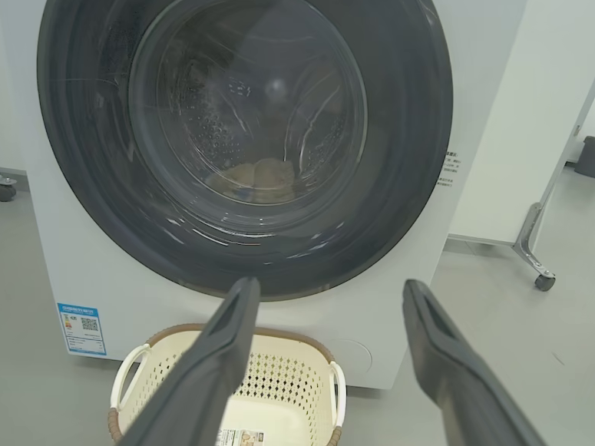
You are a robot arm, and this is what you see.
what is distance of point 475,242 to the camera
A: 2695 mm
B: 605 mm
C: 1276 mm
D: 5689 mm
C: 1276 mm
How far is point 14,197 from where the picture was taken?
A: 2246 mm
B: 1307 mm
B: 1307 mm
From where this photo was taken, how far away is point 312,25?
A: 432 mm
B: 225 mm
A: 432 mm
